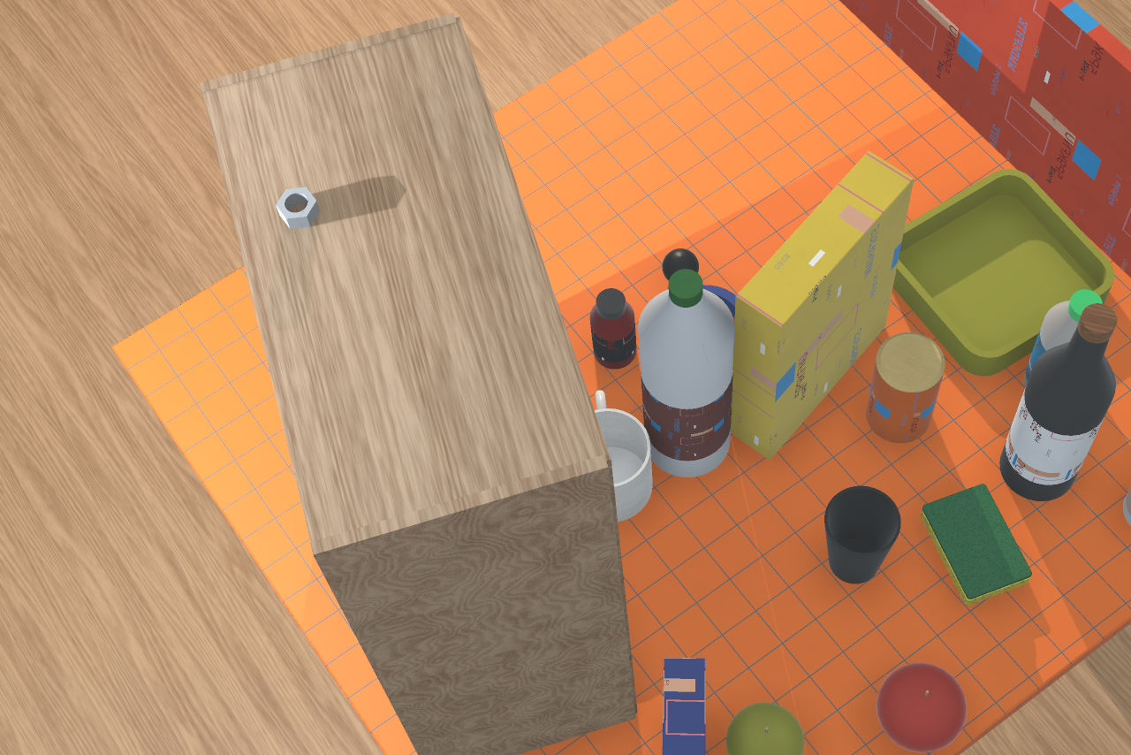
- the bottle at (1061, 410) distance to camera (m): 1.56
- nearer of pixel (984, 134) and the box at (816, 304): box at (816, 304)
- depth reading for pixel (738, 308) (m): 1.55
